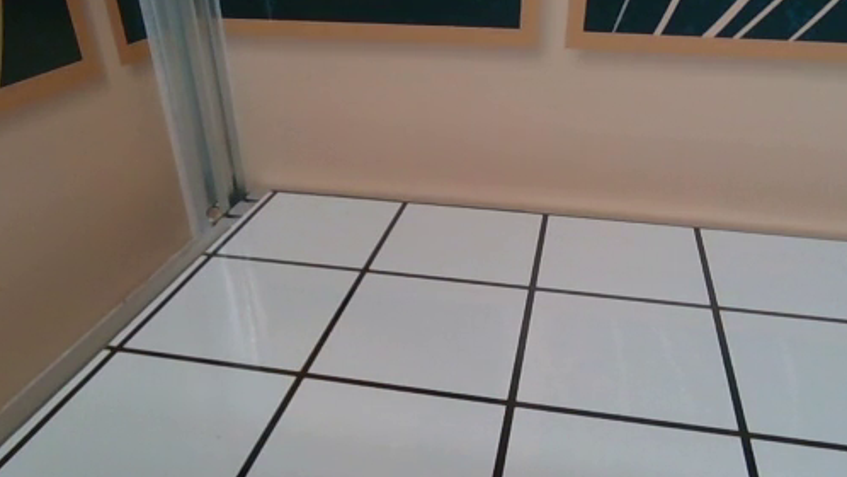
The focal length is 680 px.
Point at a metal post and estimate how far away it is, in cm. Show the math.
Position in the image: (193, 50)
Endpoints: (153, 66), (223, 53)
Apparent span = √((223 − 153)² + (66 − 53)²) = 71 px
Physical span ≈ 5.2 cm
Distance = focal length × physical span ÷ apparent span = 680 × 5.2 ÷ 71 = 49.8 cm
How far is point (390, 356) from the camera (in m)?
0.332
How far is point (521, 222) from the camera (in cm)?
45.6
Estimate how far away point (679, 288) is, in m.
0.385
